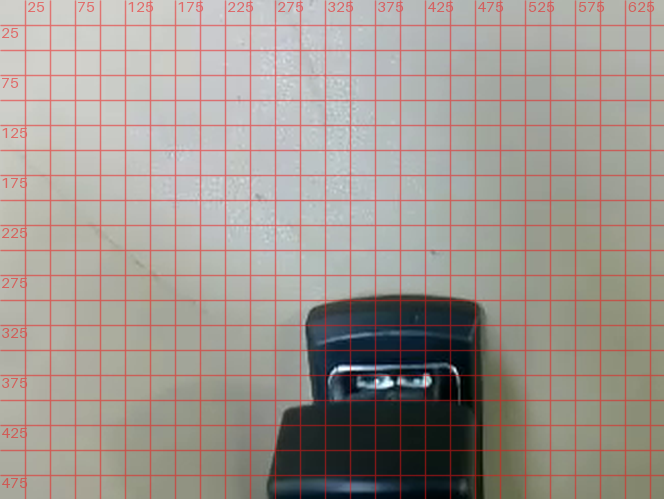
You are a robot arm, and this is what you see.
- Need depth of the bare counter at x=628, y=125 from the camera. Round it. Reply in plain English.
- 13 centimeters or so.
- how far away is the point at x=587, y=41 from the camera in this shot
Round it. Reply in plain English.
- Maybe 12 centimeters.
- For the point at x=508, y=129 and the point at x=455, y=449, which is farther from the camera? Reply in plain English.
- I think the point at x=508, y=129.
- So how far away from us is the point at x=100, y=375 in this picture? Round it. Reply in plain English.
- I'd say 15 centimeters.
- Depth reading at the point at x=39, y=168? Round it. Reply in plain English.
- It's 15 centimeters away.
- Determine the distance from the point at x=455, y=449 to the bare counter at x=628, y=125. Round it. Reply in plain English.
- Just about 7 centimeters.
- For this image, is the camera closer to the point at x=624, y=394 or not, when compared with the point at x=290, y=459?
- No.
